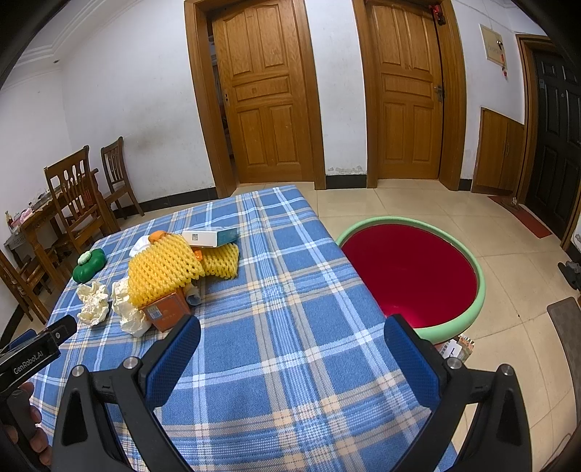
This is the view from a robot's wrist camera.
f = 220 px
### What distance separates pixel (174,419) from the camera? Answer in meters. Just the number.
0.130

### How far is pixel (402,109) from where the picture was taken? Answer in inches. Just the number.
60.5

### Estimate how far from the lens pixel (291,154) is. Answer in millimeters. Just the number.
1937

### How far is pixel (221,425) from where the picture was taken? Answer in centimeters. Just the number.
12.9

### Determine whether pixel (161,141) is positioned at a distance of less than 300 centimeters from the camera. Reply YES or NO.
YES.

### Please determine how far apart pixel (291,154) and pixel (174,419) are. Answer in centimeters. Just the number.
209.1

